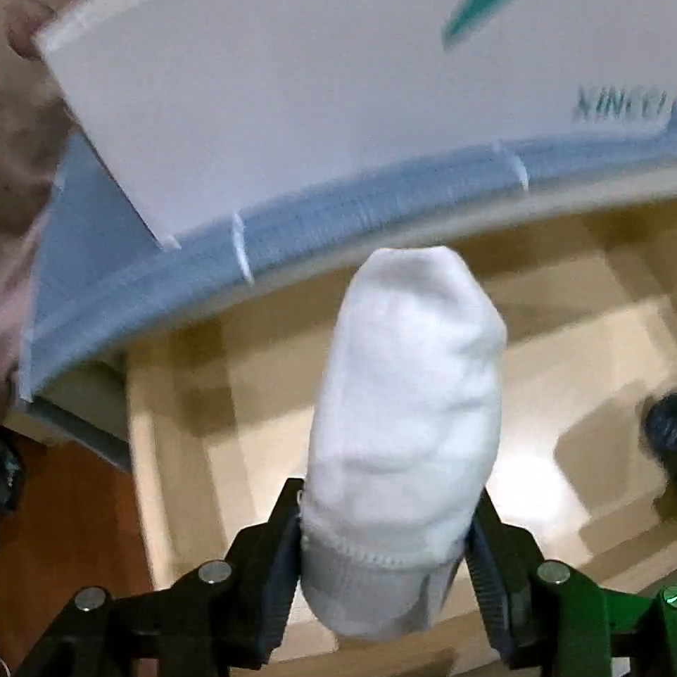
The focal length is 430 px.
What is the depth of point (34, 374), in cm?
15.4
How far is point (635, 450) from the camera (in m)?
0.264
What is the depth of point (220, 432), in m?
0.283
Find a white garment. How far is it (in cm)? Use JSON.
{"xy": [407, 409], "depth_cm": 8.8}
